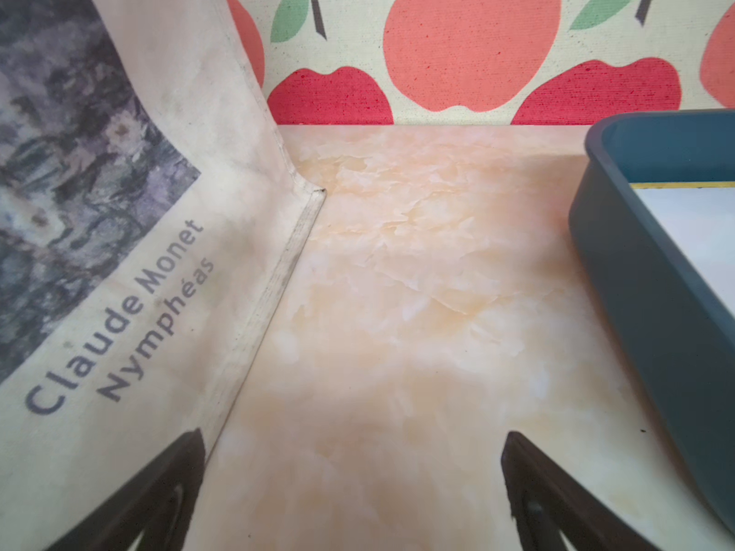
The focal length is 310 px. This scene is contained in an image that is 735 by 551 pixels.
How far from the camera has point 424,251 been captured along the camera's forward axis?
24.4cm

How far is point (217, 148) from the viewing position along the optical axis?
0.198 metres

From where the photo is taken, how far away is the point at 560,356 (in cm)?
18.8

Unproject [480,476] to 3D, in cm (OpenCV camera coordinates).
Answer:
(5.3, 8.9, 15.1)

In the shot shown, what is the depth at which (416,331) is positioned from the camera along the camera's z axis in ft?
0.659

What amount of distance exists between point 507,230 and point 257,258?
198 millimetres

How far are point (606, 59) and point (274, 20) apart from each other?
38.0 cm

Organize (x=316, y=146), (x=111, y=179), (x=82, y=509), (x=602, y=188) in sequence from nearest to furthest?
(x=82, y=509) < (x=111, y=179) < (x=602, y=188) < (x=316, y=146)

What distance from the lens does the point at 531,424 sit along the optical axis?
0.165 metres

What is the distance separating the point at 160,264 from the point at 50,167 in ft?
0.184

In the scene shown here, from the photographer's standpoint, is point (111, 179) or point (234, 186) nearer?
point (111, 179)

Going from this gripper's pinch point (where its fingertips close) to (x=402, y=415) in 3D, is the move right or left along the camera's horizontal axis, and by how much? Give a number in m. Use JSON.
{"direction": "right", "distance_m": 0.023}

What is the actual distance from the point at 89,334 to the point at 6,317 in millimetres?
26

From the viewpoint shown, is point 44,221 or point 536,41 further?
point 536,41

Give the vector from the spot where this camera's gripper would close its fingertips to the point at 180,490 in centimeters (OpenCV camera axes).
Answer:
(-4.7, 0.6, -1.3)

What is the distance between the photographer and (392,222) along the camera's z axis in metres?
0.269

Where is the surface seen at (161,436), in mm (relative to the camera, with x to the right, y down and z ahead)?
(-102, 74, 148)

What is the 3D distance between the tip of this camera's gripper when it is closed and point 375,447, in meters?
0.072

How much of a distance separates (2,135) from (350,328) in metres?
0.179

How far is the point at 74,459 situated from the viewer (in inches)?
4.66

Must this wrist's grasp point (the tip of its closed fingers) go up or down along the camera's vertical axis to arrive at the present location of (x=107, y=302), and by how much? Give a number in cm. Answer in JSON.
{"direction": "up", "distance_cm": 3.7}

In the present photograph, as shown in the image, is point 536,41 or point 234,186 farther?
point 536,41

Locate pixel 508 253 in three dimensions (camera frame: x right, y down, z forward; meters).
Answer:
(0.107, -0.016, 0.240)

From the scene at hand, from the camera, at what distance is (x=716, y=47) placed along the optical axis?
13.18 inches

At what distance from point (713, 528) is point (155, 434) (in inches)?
9.82

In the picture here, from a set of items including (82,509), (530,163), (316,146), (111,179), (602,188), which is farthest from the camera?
(316,146)

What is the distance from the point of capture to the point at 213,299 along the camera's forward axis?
179mm
